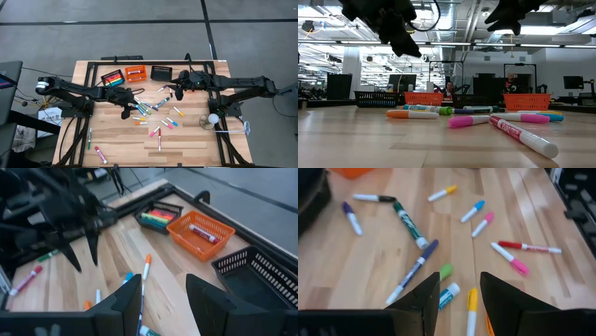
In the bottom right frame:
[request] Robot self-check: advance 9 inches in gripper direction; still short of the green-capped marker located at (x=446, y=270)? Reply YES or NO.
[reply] NO
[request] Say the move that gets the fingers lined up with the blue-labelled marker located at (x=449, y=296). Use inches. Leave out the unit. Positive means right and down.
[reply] (-0.3, 3.2)
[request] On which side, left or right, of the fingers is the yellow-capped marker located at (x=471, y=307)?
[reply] right
